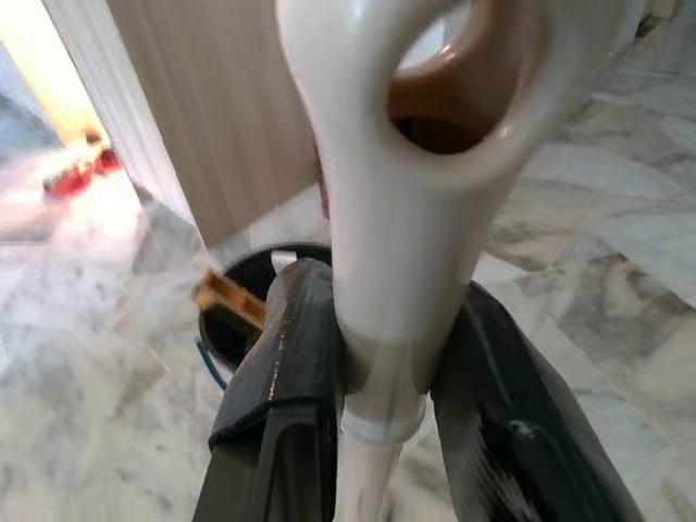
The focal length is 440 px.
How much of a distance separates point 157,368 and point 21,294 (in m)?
0.55

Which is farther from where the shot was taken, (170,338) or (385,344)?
(170,338)

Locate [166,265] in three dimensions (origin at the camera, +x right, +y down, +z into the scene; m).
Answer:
(-0.528, 0.016, 1.269)

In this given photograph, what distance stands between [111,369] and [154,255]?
0.40 m

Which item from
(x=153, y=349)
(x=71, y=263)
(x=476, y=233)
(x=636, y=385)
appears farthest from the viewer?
(x=71, y=263)

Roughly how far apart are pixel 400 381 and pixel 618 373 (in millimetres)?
1029

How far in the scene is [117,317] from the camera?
3.735 feet

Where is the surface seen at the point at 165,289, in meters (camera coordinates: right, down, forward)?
(-0.501, 0.080, 1.197)

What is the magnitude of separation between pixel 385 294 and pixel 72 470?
1.05 meters

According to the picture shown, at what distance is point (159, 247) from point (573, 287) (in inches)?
45.76

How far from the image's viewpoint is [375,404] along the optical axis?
87 mm

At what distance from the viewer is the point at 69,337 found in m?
1.10

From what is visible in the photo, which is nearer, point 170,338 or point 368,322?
point 368,322

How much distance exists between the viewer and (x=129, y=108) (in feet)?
3.57

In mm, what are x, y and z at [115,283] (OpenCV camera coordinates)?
(-656, 64, 1233)

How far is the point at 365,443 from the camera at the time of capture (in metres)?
0.11

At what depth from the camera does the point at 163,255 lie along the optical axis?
1.31 m

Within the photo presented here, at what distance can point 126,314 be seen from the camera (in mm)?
1142

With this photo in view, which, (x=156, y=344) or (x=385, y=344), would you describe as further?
(x=156, y=344)

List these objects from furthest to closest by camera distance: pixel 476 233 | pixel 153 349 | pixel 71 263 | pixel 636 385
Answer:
1. pixel 71 263
2. pixel 153 349
3. pixel 636 385
4. pixel 476 233

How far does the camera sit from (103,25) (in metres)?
0.92

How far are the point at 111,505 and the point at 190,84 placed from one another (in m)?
0.91

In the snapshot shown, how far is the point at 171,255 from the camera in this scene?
130.4 cm
